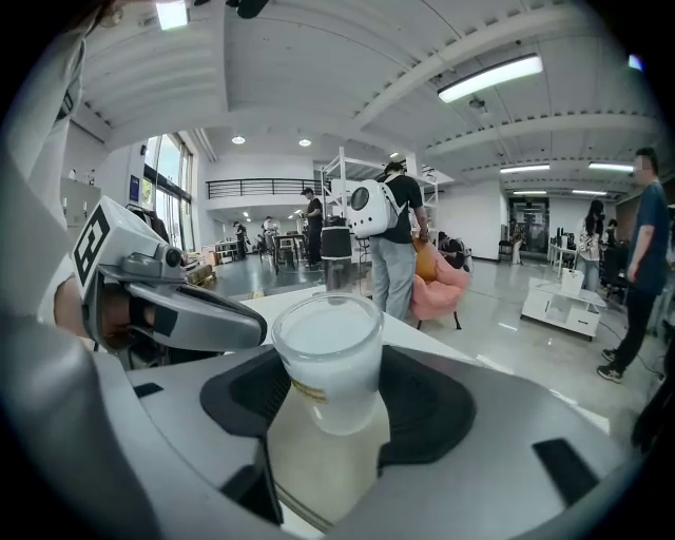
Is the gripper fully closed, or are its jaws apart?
Jaws apart, not fully closed
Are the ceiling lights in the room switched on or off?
Switched on
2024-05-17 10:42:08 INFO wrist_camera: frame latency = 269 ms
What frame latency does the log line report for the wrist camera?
The log line reports a frame latency of 269 ms.
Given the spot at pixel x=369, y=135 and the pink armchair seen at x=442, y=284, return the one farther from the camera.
the spot at pixel x=369, y=135
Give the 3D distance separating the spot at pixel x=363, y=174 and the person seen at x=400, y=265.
1.72 metres
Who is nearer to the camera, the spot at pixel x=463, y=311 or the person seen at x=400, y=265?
the person seen at x=400, y=265
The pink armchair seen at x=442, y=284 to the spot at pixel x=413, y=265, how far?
0.53 metres
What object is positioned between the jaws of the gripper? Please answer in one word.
Cup
